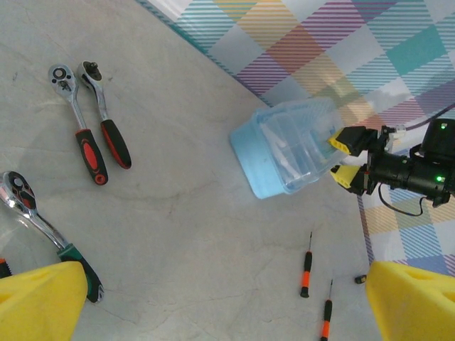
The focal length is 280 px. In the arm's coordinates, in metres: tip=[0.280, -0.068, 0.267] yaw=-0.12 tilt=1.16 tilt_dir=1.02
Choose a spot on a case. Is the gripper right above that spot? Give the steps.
Case: pixel (288, 149)
Spot straight below the gripper: (32, 313)
Offset right in the image ~ 0.282 m
Offset up in the image ~ 0.257 m
Image right, in the arm's axes = (cos(yaw), sin(yaw)) = (cos(-0.12), sin(-0.12)) = (0.993, -0.120)
Image up, in the arm's axes = (-sin(yaw), cos(yaw)) = (0.120, 0.993)
Move = offset right * image right + offset up * image up = 0.282 * (0.993, -0.120) + 0.257 * (0.120, 0.993) = (0.311, 0.221) m
Goal = tip + move = (0.280, -0.068) + (0.311, 0.221) = (0.591, 0.153) m
Length of the move = sqrt(0.311**2 + 0.221**2) = 0.382 m
Lined up (within 0.02 m)? 0.382 >= 0.02, so no
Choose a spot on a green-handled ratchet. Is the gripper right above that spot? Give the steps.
Green-handled ratchet: pixel (50, 231)
Spot straight below the gripper: (32, 313)
Offset right in the image ~ -0.008 m, after correcting for the viewing angle (in raw pixels, the point is right of the landing spot)
Offset up in the image ~ 0.073 m
Image right, in the arm's axes = (cos(yaw), sin(yaw)) = (cos(-0.12), sin(-0.12)) = (0.993, -0.120)
Image up, in the arm's axes = (-sin(yaw), cos(yaw)) = (0.120, 0.993)
Move = offset right * image right + offset up * image up = -0.008 * (0.993, -0.120) + 0.073 * (0.120, 0.993) = (0.001, 0.073) m
Goal = tip + move = (0.280, -0.068) + (0.001, 0.073) = (0.281, 0.005) m
Length of the move = sqrt(0.001**2 + 0.073**2) = 0.073 m
Lined up (within 0.02 m)? 0.073 >= 0.02, so no
